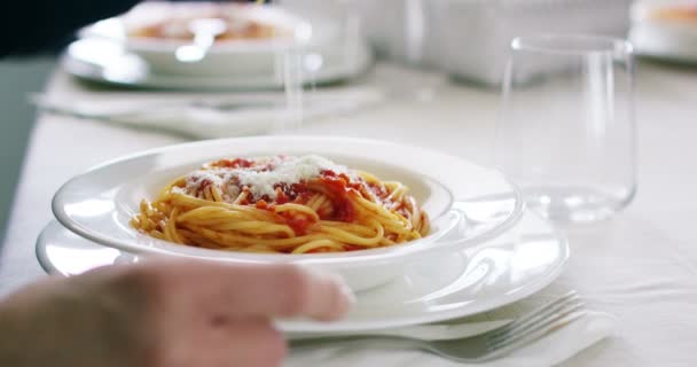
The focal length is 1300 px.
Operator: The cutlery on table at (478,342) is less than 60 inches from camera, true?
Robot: yes
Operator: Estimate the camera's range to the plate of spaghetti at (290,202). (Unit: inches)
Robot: 27.9
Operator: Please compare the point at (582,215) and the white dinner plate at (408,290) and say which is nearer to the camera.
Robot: white dinner plate at (408,290)
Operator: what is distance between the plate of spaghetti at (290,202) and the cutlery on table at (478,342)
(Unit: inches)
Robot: 5.5
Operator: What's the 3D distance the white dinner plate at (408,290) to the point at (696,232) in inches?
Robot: 10.0
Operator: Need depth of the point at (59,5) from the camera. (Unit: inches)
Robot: 38.9
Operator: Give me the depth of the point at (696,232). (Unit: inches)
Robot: 32.3
